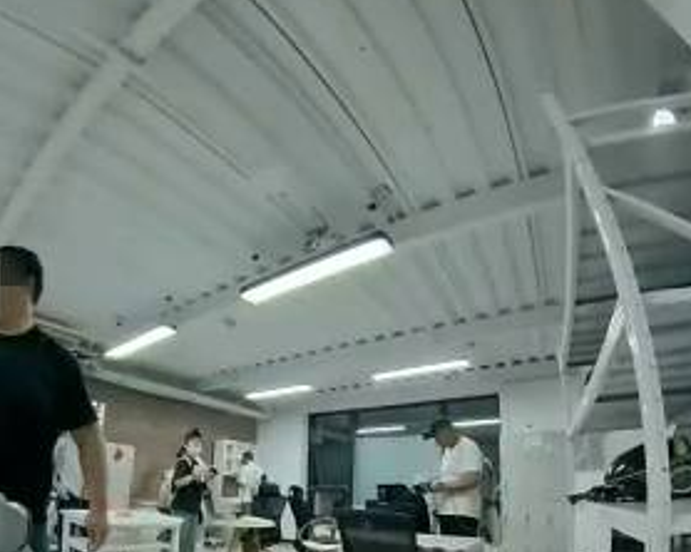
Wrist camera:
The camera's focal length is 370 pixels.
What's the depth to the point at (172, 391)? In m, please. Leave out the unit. 4.579
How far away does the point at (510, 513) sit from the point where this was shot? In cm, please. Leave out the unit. 435.8
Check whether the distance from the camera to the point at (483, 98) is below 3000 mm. yes
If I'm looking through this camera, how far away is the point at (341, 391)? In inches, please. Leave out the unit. 213.1
